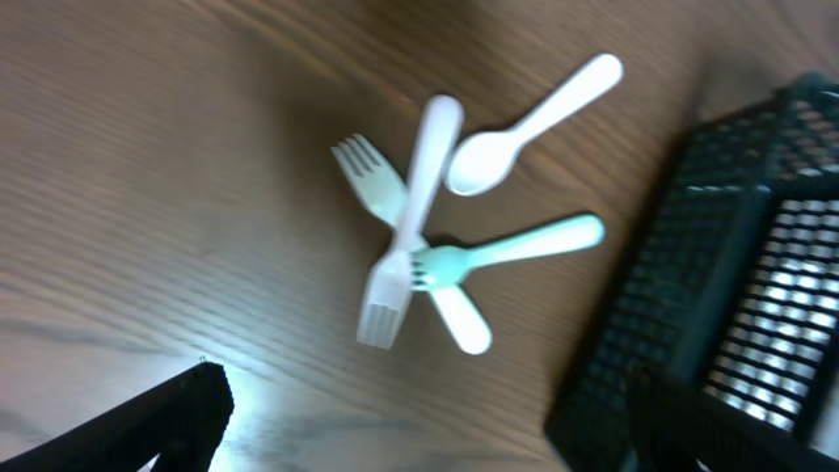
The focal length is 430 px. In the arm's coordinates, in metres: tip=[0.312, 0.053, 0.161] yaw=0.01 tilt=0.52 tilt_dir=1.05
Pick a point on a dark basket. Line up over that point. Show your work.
Dark basket: pixel (712, 286)
Where the gripper would land: (339, 287)
Error right in the picture ~ 0.196 m
Error up in the picture ~ 0.007 m
Picture right, in the arm's axes = (cos(yaw), sin(yaw)) = (cos(0.01), sin(0.01)) = (1.000, 0.010)
Picture up, in the arm's axes = (-sin(yaw), cos(yaw)) = (-0.010, 1.000)
Move = error right * picture right + error up * picture up = 0.196 * (1.000, 0.010) + 0.007 * (-0.010, 1.000) = (0.196, 0.009) m
Goal = tip + move = (0.312, 0.053) + (0.196, 0.009) = (0.508, 0.062) m
Length of the move = sqrt(0.196**2 + 0.009**2) = 0.196 m
Lined up already (within 0.02 m)? 0.196 >= 0.02, so no
